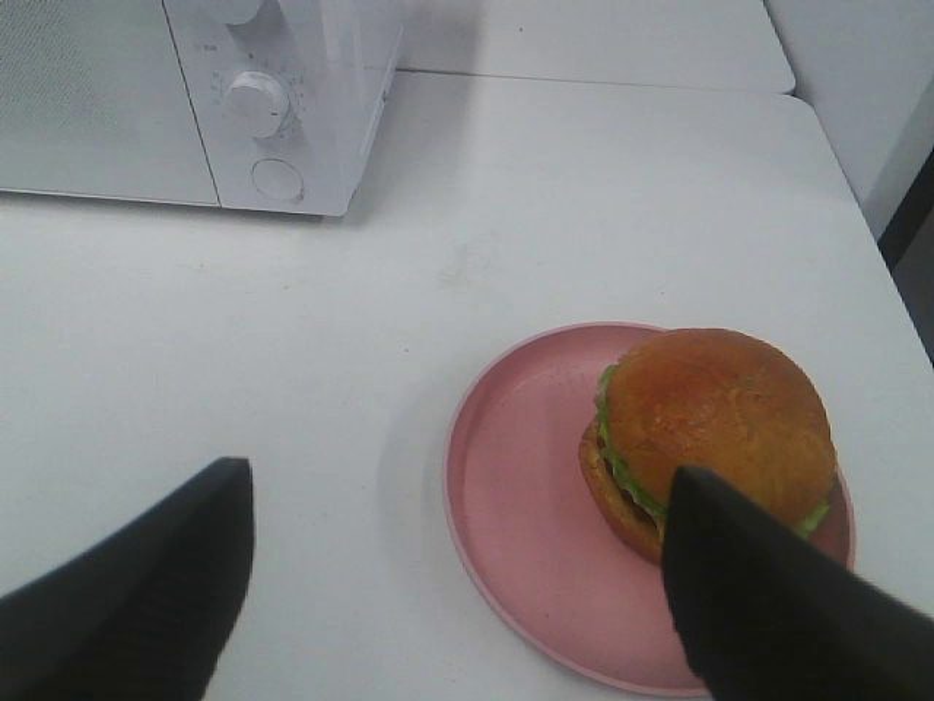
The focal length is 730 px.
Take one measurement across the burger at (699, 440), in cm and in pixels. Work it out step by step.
True span ≈ 11.7 cm
Endpoints: (580, 460), (828, 420)
Span in the image = √((828 - 580)² + (460 - 420)²) = 251 px
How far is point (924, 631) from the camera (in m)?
0.08
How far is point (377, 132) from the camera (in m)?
0.62
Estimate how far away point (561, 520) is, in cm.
37.1
